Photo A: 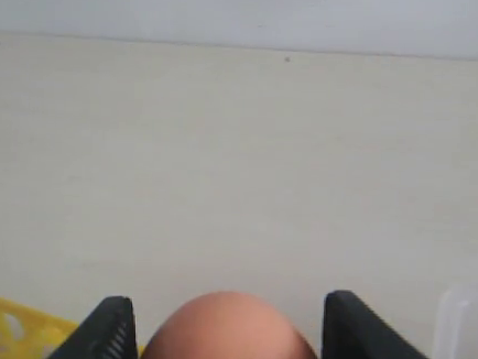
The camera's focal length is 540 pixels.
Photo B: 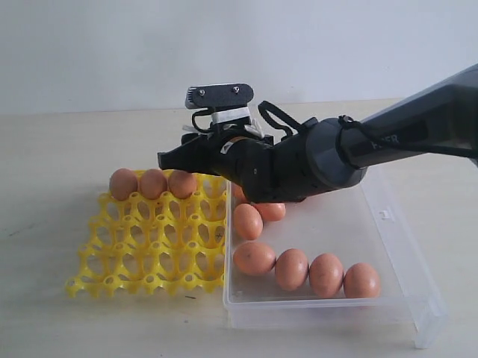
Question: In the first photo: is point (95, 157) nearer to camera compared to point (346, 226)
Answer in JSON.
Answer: {"result": false}

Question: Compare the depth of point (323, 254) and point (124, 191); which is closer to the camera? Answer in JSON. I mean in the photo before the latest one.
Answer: {"result": "point (323, 254)"}

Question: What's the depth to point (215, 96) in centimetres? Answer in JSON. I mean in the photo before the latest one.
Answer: {"result_cm": 37.3}

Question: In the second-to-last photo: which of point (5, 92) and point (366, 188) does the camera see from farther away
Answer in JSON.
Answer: {"result": "point (5, 92)"}

